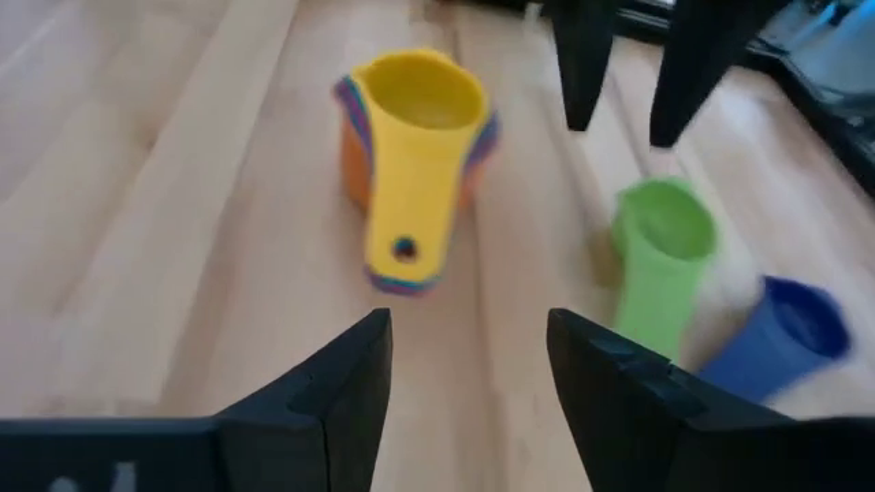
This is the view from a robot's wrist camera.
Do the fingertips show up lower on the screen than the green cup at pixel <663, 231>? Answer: yes
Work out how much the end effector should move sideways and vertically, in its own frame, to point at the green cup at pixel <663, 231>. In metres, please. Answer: right 0.131 metres, down 0.030 metres
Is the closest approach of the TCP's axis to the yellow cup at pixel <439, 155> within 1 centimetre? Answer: no
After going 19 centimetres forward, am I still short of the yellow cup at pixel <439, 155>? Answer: no
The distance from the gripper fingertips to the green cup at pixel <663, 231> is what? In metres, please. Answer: 0.212 metres
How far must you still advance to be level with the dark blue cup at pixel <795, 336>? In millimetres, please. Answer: 133 millimetres
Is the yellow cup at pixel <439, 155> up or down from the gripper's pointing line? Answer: up
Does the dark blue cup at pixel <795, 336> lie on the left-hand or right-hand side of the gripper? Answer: right
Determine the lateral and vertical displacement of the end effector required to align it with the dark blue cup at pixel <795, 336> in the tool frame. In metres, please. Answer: right 0.205 metres, down 0.085 metres
